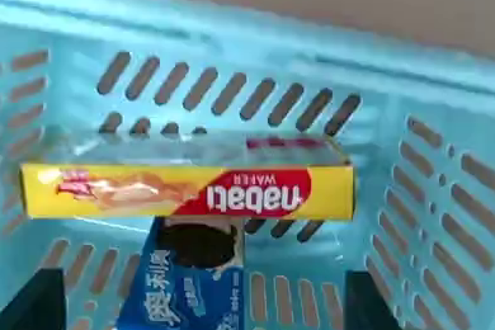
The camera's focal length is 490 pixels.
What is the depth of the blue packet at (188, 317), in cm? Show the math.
Actual size ≈ 6.1 cm
Opposite edges: (118, 317), (244, 317)
Size in the image = 244 - 118 = 126 px
Depth = focal length · actual size / size in the image = 490 · 6.1 / 126 = 23.7 cm
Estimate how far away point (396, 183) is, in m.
0.35
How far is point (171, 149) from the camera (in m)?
0.33
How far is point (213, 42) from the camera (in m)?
0.19
